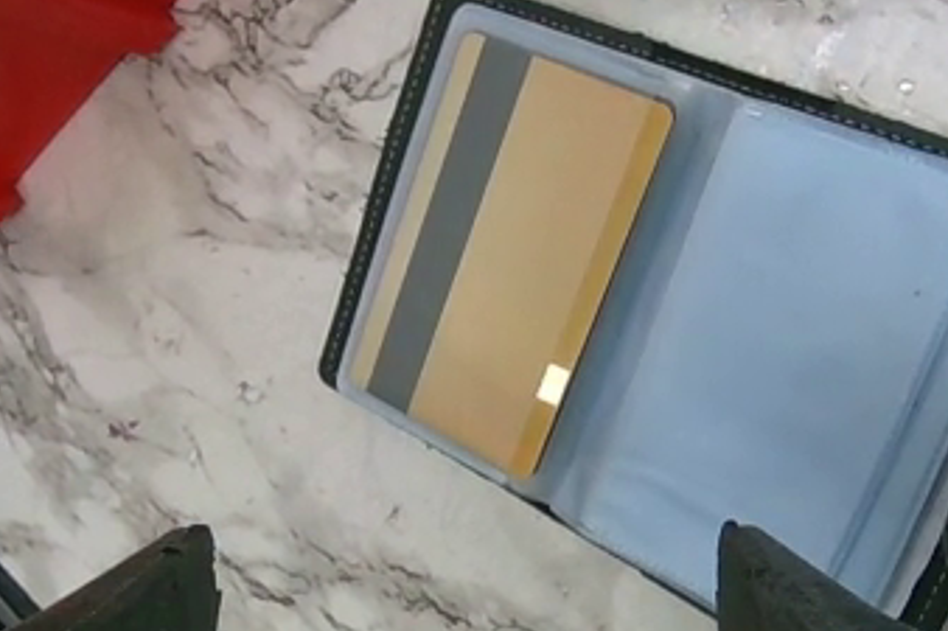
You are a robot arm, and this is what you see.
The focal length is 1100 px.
> In this picture, the card holder located at (674, 290) is left of the gripper or right?
Right
> What's the distance from my viewpoint to the card holder located at (674, 290)?
22.3 cm
